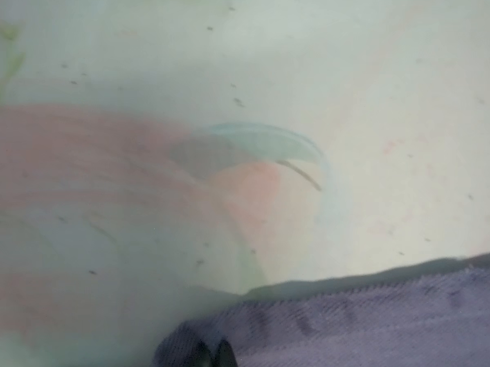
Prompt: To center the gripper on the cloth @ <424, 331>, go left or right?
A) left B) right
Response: B)

